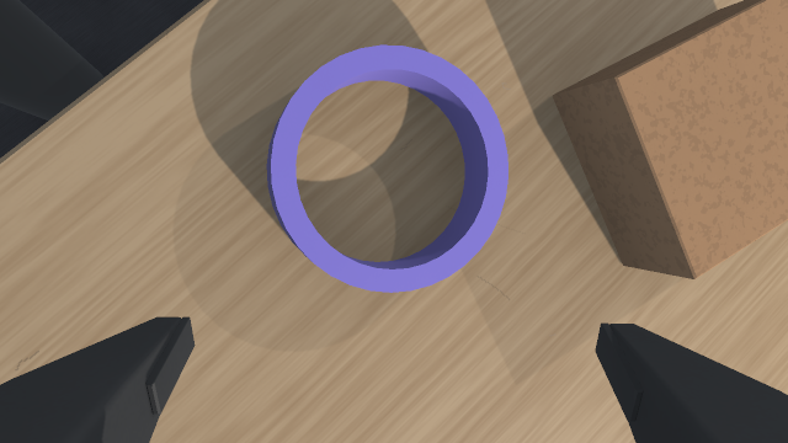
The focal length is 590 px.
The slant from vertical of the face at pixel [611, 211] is 0°.
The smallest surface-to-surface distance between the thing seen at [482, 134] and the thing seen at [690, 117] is 0.04 m.
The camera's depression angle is 74°.
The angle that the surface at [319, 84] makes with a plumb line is 90°.
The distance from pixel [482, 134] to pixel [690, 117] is 0.08 m.
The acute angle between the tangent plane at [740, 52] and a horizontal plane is 0°.
